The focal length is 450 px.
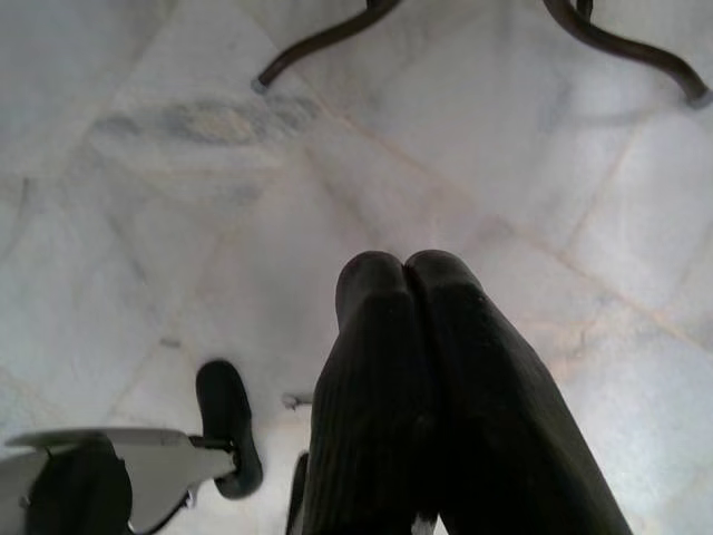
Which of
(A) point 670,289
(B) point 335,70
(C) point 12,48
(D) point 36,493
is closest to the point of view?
(D) point 36,493

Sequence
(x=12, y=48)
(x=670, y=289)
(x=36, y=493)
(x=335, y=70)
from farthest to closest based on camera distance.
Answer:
(x=12, y=48)
(x=335, y=70)
(x=670, y=289)
(x=36, y=493)

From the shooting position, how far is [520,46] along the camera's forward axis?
646 millimetres

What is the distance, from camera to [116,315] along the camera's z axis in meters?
0.690

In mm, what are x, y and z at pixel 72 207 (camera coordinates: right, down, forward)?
(-463, -91, 724)

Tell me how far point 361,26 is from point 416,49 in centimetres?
15.7

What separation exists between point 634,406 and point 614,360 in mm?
64

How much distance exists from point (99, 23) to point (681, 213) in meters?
0.984

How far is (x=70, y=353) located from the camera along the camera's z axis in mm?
695

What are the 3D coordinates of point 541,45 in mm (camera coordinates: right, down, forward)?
(265, -315, 642)

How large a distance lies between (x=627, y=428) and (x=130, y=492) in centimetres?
59.3

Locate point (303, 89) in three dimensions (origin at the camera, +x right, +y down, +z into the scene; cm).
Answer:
(-8.3, -26.6, 68.5)

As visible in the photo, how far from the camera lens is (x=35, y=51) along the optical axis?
81.6 centimetres

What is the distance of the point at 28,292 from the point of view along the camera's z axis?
71.7 cm

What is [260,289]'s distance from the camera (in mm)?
663

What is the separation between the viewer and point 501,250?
63.2 centimetres

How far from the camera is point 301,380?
0.643 metres

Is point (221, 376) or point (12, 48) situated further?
point (12, 48)

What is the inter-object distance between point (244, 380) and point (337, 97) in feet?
1.454

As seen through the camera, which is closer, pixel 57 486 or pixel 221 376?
pixel 57 486

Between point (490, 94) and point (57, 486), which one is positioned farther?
point (490, 94)

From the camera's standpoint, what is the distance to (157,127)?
0.717 m

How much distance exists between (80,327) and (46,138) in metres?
0.333
